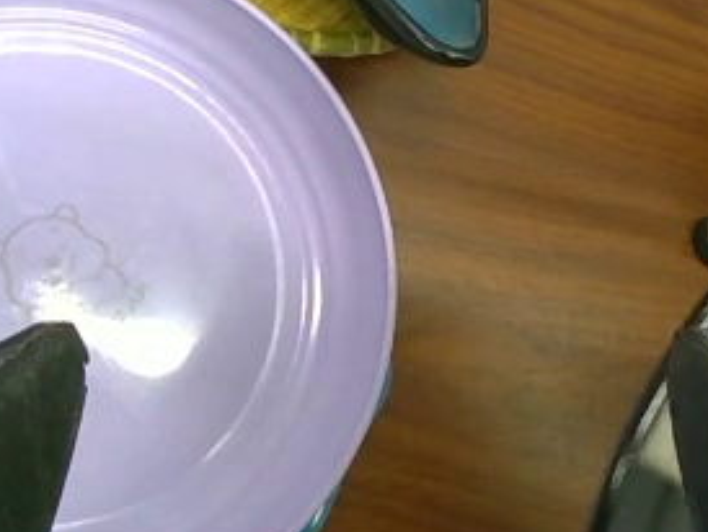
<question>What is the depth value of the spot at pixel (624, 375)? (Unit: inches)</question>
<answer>about 15.1 in</answer>
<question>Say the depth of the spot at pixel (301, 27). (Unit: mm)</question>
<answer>about 342 mm</answer>
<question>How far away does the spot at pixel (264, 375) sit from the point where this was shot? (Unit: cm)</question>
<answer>about 31.7 cm</answer>
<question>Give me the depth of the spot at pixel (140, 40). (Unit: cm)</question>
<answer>about 31.3 cm</answer>
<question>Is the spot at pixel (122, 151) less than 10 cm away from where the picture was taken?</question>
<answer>no</answer>
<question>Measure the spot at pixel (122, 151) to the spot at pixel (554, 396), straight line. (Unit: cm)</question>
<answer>about 17.7 cm</answer>
